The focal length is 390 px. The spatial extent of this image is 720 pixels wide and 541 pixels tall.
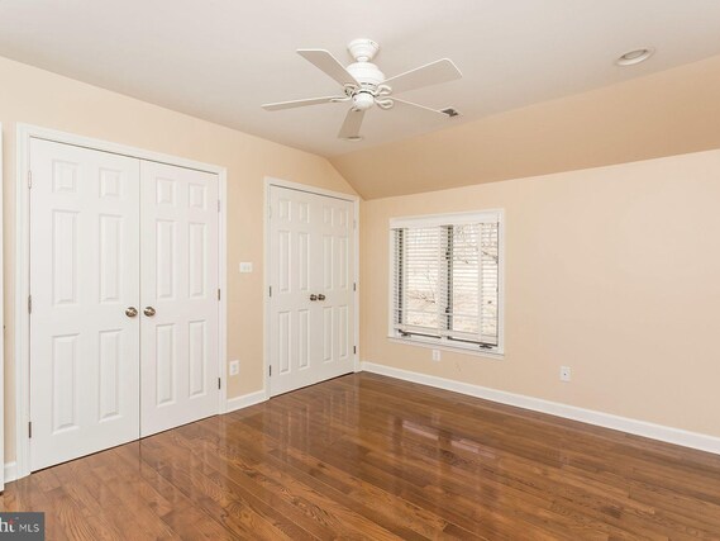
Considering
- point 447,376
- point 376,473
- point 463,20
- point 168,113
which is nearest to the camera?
point 463,20

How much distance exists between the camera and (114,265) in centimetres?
286

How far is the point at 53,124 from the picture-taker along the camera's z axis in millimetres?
2594

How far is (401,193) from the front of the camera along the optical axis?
15.1ft

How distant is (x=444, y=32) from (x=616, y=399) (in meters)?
3.09

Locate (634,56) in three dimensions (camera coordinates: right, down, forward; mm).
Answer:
(1554, -1209, 2222)

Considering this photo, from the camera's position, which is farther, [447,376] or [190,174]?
[447,376]

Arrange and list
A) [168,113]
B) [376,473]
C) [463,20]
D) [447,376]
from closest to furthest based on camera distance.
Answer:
[463,20] < [376,473] < [168,113] < [447,376]

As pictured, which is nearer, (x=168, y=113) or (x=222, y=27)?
(x=222, y=27)

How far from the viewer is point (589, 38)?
2073 mm

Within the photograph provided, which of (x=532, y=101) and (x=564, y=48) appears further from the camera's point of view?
(x=532, y=101)

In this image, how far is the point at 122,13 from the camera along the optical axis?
1.94 meters

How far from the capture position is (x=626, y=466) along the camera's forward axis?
2.61 m

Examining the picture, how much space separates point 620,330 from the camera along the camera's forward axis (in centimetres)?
324

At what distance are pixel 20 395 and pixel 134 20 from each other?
2300mm

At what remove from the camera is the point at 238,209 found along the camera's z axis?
3.63 meters

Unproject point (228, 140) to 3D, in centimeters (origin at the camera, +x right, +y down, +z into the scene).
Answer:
(-119, -117, 355)

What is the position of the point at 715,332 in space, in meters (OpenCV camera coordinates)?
(2.59, 0.45, 2.85)

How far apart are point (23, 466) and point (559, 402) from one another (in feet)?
13.2

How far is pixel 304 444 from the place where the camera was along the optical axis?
2.94 m

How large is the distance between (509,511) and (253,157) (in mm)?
3401

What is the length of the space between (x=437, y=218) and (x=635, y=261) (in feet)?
6.19

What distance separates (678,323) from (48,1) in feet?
14.4
